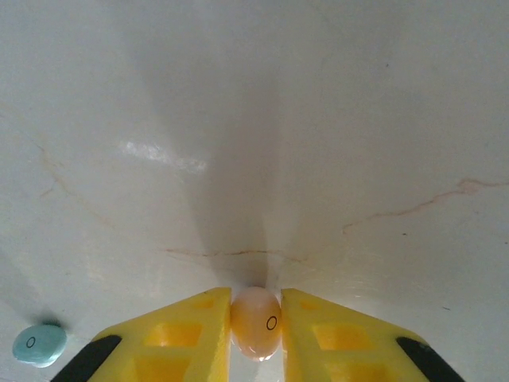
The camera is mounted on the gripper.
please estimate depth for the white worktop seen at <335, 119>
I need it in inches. about 2.6 inches
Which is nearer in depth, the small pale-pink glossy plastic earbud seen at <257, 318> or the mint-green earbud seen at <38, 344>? the small pale-pink glossy plastic earbud
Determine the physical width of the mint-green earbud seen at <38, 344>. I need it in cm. about 2.0 centimetres
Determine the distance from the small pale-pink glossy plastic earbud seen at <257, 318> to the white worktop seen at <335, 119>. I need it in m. about 0.054 metres
